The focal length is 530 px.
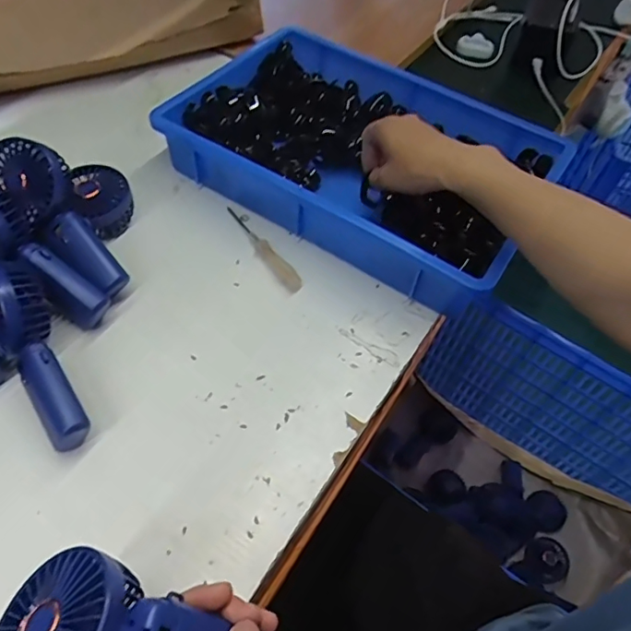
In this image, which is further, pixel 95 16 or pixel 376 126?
pixel 95 16

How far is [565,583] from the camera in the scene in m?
1.163

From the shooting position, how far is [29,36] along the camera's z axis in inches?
35.61

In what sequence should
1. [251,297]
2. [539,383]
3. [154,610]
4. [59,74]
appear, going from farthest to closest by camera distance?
[539,383], [59,74], [251,297], [154,610]

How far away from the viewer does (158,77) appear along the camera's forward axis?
0.783 meters

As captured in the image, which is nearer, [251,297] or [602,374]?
[251,297]

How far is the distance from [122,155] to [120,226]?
24.7 centimetres

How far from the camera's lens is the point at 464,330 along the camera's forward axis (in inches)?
48.38

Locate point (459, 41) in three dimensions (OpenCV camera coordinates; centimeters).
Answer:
(25.7, -48.8, 93.8)

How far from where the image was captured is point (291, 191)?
561mm

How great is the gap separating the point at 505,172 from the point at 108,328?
0.408 metres

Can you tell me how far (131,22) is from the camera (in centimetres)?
101.7

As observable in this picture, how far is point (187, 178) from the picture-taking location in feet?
2.166

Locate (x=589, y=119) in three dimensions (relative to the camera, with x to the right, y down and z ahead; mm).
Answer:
(663, -474, 1273)

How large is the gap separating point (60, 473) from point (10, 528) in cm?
5.2

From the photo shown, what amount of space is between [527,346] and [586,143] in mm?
931

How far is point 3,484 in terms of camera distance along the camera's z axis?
0.439m

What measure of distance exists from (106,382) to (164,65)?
0.516m

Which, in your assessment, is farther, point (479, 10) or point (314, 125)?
point (479, 10)

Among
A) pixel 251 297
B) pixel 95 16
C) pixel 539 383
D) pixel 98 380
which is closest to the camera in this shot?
pixel 98 380

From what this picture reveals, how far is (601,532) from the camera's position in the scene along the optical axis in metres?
1.243

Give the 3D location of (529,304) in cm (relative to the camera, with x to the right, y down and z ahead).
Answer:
(43.8, -2.2, 108.1)

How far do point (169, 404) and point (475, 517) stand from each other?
2.924ft
